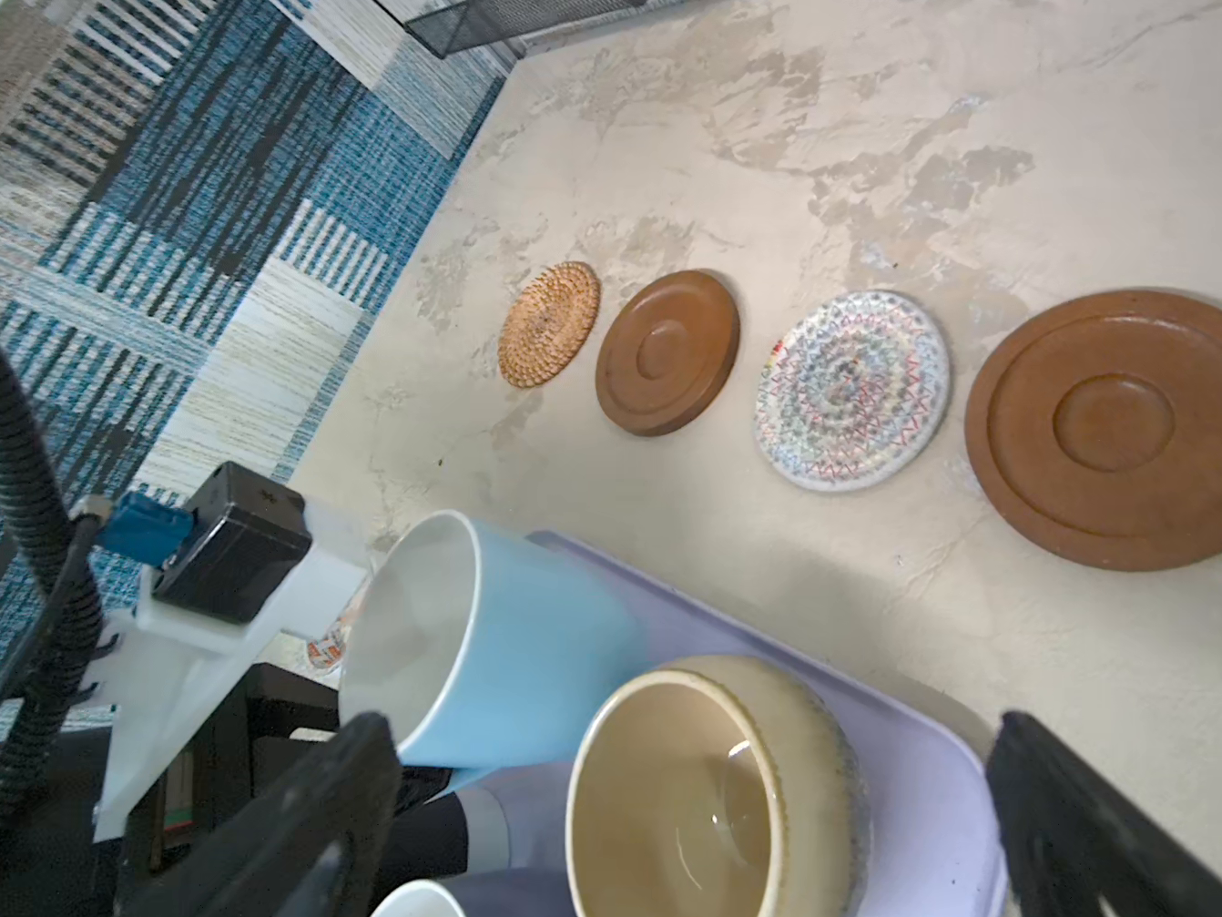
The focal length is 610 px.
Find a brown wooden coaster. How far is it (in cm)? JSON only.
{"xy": [1136, 415], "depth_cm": 24.5}
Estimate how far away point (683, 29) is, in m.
0.58
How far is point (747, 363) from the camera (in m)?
0.38
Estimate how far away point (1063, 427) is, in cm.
25.9
